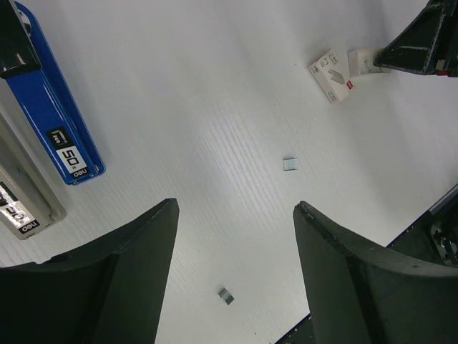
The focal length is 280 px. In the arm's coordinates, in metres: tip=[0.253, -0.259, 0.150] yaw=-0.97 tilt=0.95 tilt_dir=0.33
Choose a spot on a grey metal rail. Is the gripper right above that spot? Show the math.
Grey metal rail: at (21, 201)
Spot straight below the gripper: (188, 195)
Offset right in the picture ≈ -0.125 m
Offset up in the picture ≈ 0.001 m
Picture right, in the arm's axes = (cos(yaw), sin(yaw)) = (cos(-0.97), sin(-0.97)) = (0.565, -0.825)
Picture up, in the arm's axes = (-sin(yaw), cos(yaw)) = (0.825, 0.565)
Move = offset right * picture right + offset up * picture up = -0.125 * (0.565, -0.825) + 0.001 * (0.825, 0.565) = (-0.070, 0.104) m
New position = tip + move = (0.253, -0.259) + (-0.070, 0.104) = (0.183, -0.155) m
Distance to move = sqrt((-0.070)^2 + 0.104^2) = 0.125 m
Lined up (within 0.02 m)? 0.125 >= 0.02, so no
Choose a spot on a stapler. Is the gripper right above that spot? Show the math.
Stapler: at (51, 115)
Spot straight below the gripper: (188, 195)
Offset right in the picture ≈ -0.106 m
Offset up in the picture ≈ 0.061 m
Picture right, in the arm's axes = (cos(yaw), sin(yaw)) = (cos(-0.97), sin(-0.97)) = (0.565, -0.825)
Picture up, in the arm's axes = (-sin(yaw), cos(yaw)) = (0.825, 0.565)
Move = offset right * picture right + offset up * picture up = -0.106 * (0.565, -0.825) + 0.061 * (0.825, 0.565) = (-0.010, 0.122) m
New position = tip + move = (0.253, -0.259) + (-0.010, 0.122) = (0.243, -0.137) m
Distance to move = sqrt((-0.010)^2 + 0.122^2) = 0.122 m
Lined up (within 0.02 m)? 0.122 >= 0.02, so no
